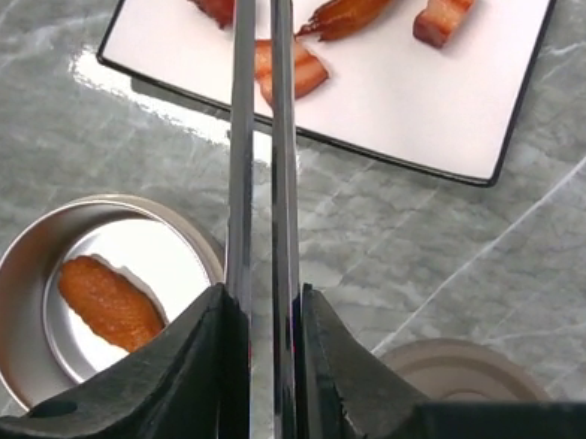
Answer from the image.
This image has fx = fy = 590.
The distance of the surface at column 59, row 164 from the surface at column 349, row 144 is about 0.162 m.
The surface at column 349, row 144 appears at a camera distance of 0.299 m.
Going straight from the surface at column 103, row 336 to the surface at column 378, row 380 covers 0.242 m.
